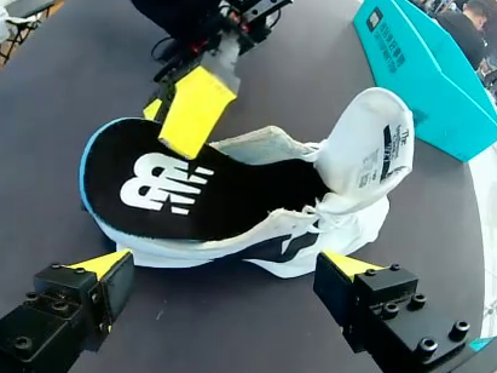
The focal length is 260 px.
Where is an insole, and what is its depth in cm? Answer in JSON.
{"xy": [204, 184], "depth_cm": 16.7}
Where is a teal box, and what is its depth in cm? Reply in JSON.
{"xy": [417, 61], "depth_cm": 30.2}
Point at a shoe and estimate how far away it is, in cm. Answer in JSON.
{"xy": [270, 200], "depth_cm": 18.0}
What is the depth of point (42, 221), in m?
0.202
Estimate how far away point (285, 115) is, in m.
0.326
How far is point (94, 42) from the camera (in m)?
0.320
